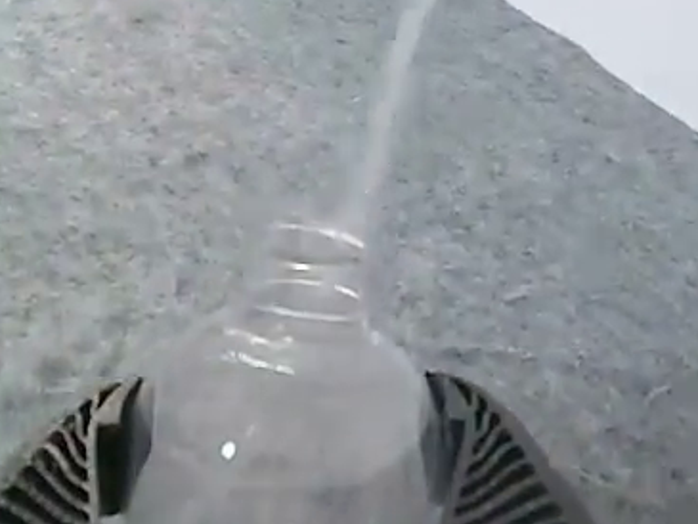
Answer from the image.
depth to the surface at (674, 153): 40 cm
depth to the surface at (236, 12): 38 cm
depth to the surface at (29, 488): 10 cm
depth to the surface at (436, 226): 33 cm
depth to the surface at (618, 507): 27 cm
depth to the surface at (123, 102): 33 cm
